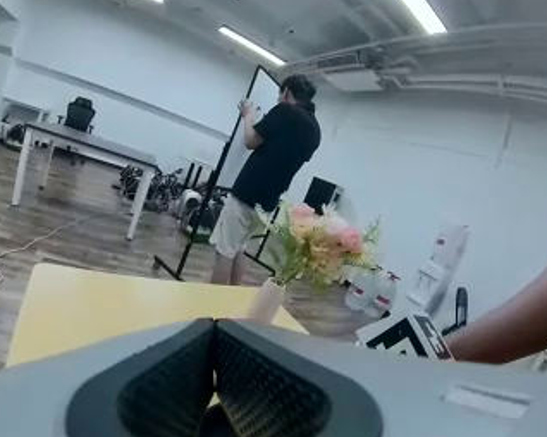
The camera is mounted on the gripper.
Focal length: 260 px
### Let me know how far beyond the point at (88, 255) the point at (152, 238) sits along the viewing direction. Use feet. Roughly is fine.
approximately 3 feet

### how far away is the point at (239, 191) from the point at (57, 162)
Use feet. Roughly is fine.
approximately 13 feet

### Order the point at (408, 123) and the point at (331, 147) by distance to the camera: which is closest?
the point at (408, 123)

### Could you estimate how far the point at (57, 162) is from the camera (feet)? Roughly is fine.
approximately 11 feet

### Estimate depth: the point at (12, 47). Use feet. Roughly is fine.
approximately 8 feet

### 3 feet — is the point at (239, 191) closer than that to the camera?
no

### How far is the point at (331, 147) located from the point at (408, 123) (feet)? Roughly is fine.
approximately 5 feet

